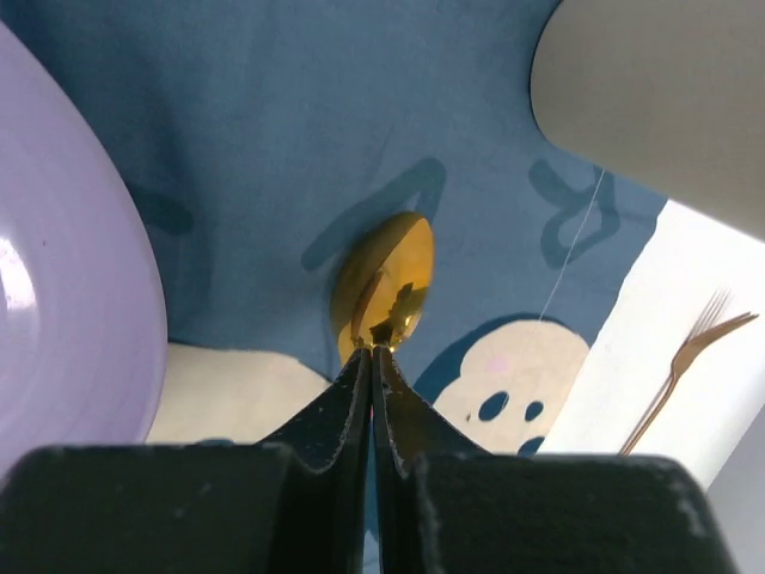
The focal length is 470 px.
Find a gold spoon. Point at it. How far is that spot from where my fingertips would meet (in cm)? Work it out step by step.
Where the fingertips would meet: pixel (370, 354), depth ≈ 14.9 cm
Gold spoon: pixel (385, 281), depth ≈ 15.7 cm
Ahead = object depth - fingertip depth = 15.7 - 14.9 = 0.8 cm
Right of the fingertips ≈ 0.5 cm
Down from the fingertips ≈ -2.3 cm
Distance = sqrt(ahead^2 + right^2 + down^2) = sqrt(0.8^2 + 0.5^2 + (-2.3)^2) = 2.5 cm
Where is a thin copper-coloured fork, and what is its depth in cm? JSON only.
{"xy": [684, 362], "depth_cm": 31.4}
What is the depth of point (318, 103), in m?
0.14
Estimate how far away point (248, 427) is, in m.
0.18
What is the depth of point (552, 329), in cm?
23.3
